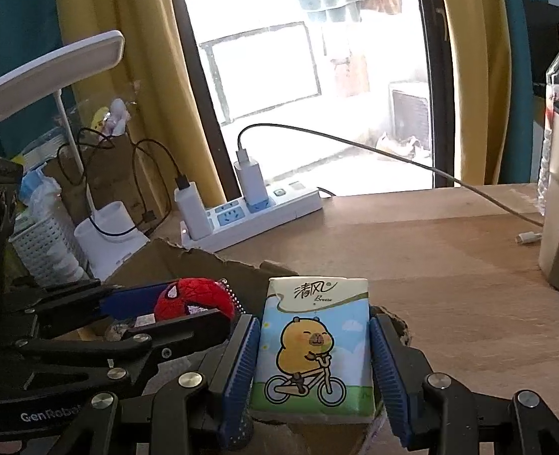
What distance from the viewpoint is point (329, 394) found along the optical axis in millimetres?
96

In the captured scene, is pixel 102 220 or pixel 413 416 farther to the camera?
pixel 102 220

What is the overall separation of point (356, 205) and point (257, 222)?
5.12 inches

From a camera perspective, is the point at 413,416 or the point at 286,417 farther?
the point at 286,417

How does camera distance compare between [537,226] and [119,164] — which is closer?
[537,226]

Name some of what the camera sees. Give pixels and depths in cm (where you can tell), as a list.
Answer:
- white power strip (263,208): 39.2 cm
- plush (193,299): 16.4 cm
- desk lamp (53,73)
- wooden desk (444,254): 27.5 cm

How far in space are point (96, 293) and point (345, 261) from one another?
233mm

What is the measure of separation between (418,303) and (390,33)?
155.5cm

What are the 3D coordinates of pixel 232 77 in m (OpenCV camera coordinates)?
(-0.332, -0.999, 1.887)

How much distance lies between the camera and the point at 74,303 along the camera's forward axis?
0.150m

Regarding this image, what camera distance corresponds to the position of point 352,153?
213.1cm

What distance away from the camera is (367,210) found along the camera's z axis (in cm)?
38.0

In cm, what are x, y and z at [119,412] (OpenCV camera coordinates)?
(-4.6, 5.0, 6.6)

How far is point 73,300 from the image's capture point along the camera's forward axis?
150 millimetres

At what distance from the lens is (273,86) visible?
185.8 cm

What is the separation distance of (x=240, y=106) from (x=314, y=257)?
6.287ft

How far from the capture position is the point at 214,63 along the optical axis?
1.855 m

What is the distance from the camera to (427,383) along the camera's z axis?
6.9 centimetres
